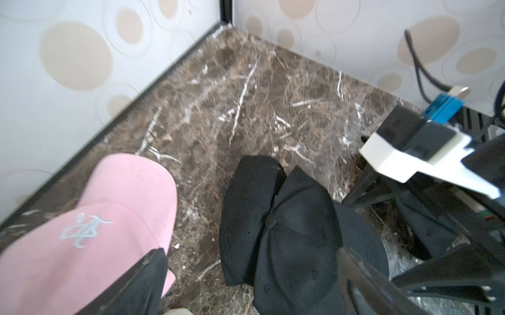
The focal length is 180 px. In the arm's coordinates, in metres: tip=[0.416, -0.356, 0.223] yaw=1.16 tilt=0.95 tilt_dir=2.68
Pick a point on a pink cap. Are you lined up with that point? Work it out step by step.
Pink cap: pixel (117, 190)
Going straight down, the gripper lands at: (242, 255)
Offset right in the picture: about -0.189 m
Offset up in the picture: about 0.083 m
Picture right, in the arm's axes = (cos(yaw), sin(yaw)) = (cos(1.16), sin(1.16)) = (0.399, 0.917)
Picture up, in the arm's axes = (-sin(yaw), cos(yaw)) = (-0.917, 0.399)
Move = offset right * picture right + offset up * picture up = -0.189 * (0.399, 0.917) + 0.083 * (-0.917, 0.399) = (-0.152, -0.140) m
Goal = tip + move = (0.416, -0.356) + (-0.152, -0.140) = (0.264, -0.496) m
Length of the move = sqrt((-0.152)^2 + (-0.140)^2) = 0.207 m
Lined up (within 0.02 m)? 0.207 >= 0.02, so no
